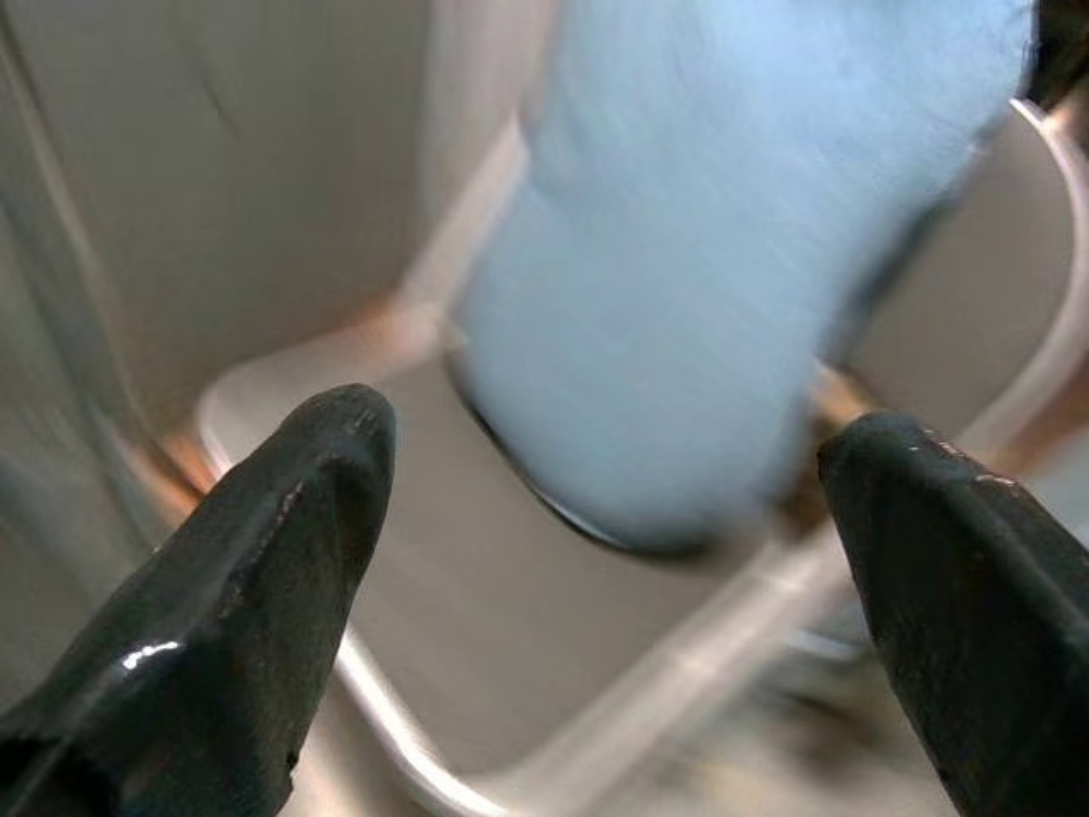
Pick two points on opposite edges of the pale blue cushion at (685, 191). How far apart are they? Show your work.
True span ≈ 25.1 cm
Edges: (536, 102), (859, 295)
Span in the image = √((859 − 536)² + (295 − 102)²) = 376 px
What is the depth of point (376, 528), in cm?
9.7
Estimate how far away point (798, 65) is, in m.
0.381
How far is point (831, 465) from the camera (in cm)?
10.1
